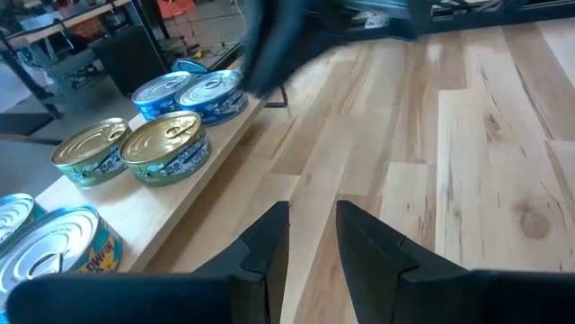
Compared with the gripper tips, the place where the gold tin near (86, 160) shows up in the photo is higher.
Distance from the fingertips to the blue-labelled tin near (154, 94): 350 mm.
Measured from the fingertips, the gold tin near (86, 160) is 287 mm away.
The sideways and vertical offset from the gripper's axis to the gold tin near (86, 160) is 218 mm left and 42 mm down.
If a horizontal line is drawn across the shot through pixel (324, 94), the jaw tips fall below it.
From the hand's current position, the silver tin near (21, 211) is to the left.
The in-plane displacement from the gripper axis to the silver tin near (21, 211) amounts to 241 mm left and 67 mm down.
